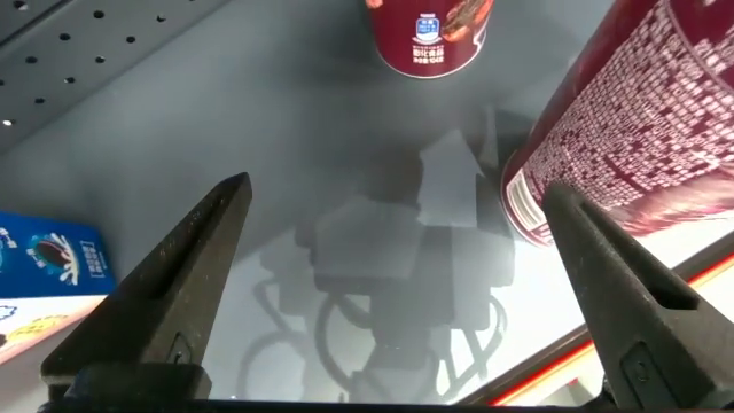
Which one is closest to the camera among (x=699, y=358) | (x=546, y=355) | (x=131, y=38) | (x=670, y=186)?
(x=699, y=358)

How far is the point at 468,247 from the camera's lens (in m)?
0.20

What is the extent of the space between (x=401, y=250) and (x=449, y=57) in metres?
0.11

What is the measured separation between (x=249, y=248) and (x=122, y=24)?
14.8 cm

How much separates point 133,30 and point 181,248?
0.641 feet

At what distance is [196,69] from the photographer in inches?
9.23

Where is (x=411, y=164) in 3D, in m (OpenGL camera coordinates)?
(0.025, 0.026, -0.208)

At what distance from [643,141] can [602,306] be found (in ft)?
0.14

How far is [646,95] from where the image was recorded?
0.277 feet

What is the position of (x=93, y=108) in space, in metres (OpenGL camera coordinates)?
(-0.176, 0.066, -0.239)

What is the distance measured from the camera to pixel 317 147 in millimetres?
218

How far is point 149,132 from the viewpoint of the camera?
23.1 centimetres

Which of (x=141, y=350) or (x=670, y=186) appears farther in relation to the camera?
(x=670, y=186)

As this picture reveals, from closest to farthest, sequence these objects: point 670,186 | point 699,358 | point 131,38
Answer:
point 699,358
point 670,186
point 131,38

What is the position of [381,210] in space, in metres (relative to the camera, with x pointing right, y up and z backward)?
(0.008, 0.001, -0.205)

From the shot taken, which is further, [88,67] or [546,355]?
[88,67]

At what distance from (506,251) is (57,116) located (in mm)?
289

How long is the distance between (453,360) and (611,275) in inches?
4.47

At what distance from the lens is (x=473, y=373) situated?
18.5 cm

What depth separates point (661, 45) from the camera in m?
0.08

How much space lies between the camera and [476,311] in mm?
189

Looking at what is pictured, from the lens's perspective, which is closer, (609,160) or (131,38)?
(609,160)

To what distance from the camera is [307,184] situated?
0.21m
